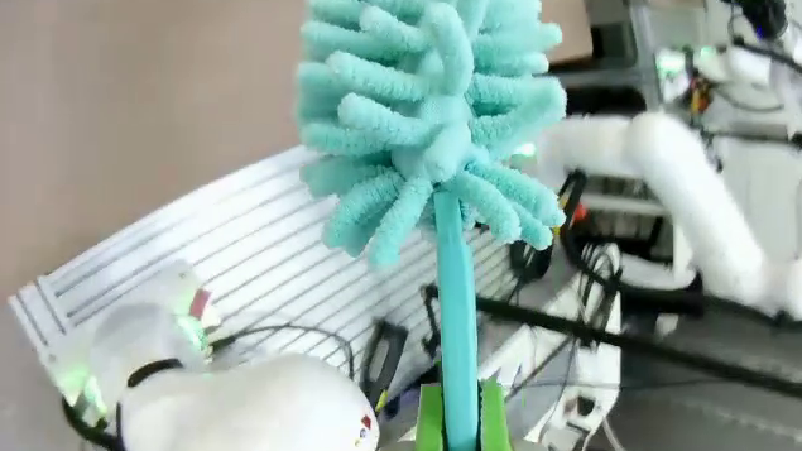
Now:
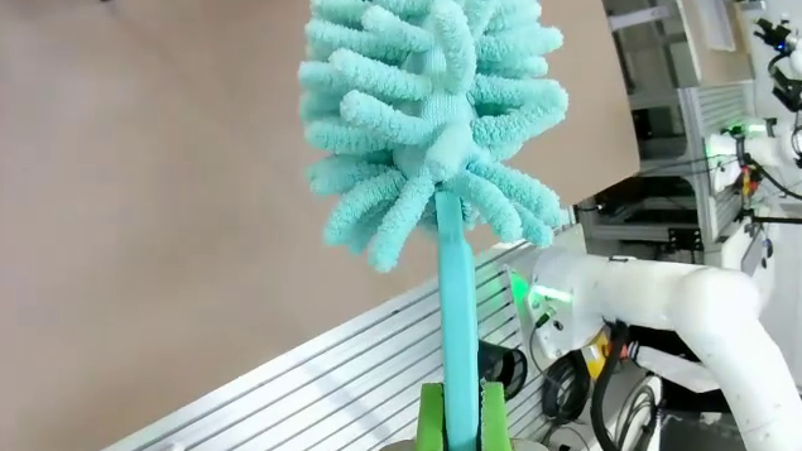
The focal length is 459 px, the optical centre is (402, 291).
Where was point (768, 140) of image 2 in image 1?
[716, 55]
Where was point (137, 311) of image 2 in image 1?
[180, 88]
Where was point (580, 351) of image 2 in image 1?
hidden
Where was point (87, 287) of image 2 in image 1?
[139, 66]
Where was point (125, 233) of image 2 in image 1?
[177, 24]
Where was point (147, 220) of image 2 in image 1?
[196, 16]
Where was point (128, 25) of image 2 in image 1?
out of view
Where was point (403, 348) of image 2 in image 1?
hidden
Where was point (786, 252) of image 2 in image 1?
[736, 175]
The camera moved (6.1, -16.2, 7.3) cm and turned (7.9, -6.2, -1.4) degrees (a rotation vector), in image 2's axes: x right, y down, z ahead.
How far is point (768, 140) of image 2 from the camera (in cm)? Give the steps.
Match in image 1: (716, 55)
Lens distortion: too large to triangulate
Depth ≈ 121.9 cm
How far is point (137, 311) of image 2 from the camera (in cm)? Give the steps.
Match in image 1: (180, 88)
Lens distortion: too large to triangulate
Depth ≈ 34.7 cm
